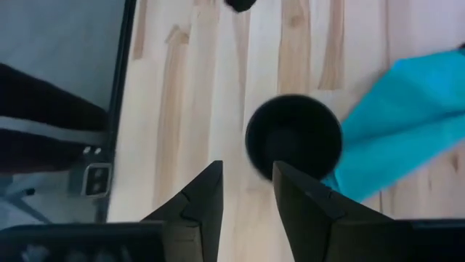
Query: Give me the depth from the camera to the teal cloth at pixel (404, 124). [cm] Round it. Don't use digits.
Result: twenty-eight centimetres
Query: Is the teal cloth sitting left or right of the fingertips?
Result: right
